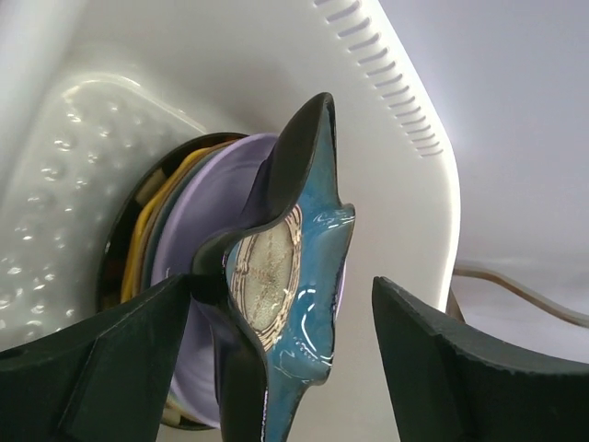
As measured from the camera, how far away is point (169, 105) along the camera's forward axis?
0.255m

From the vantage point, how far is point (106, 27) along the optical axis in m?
0.186

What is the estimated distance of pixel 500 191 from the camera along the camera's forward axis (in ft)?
1.180

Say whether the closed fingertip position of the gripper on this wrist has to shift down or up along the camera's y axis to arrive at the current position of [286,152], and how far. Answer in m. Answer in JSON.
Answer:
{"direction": "up", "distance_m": 0.056}

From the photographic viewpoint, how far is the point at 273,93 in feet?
0.796

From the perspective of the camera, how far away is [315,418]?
0.314m

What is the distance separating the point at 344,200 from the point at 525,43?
198 millimetres

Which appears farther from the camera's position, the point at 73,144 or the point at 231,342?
the point at 73,144

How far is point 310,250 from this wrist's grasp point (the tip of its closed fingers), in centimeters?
3.1

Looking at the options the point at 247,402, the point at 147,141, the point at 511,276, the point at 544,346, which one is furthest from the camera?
the point at 544,346

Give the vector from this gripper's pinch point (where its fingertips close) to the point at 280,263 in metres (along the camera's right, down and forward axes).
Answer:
(-0.001, -0.007, 0.009)

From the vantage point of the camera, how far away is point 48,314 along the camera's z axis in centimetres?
19.9

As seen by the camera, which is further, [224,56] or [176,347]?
[224,56]

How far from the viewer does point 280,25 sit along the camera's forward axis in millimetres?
187

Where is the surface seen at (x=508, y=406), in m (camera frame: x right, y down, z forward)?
(0.032, 0.028, 0.055)

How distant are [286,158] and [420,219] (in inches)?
8.63

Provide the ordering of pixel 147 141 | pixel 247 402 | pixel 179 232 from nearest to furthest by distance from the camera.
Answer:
pixel 247 402 → pixel 179 232 → pixel 147 141

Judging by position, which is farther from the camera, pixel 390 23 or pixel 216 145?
pixel 216 145

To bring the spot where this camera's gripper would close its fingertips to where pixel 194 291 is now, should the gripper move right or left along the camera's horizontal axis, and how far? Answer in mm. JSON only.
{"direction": "left", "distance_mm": 32}

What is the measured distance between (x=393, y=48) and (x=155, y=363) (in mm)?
197

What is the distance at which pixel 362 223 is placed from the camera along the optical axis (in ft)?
1.201

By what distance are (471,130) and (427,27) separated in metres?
0.107

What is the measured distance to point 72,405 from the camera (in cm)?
7.0

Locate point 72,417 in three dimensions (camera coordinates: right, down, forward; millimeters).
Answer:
(-46, 39, 71)

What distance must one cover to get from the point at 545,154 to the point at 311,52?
0.214m

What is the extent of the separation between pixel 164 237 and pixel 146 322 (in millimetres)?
83

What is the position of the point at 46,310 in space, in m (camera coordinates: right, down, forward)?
(-0.142, 0.049, 0.199)
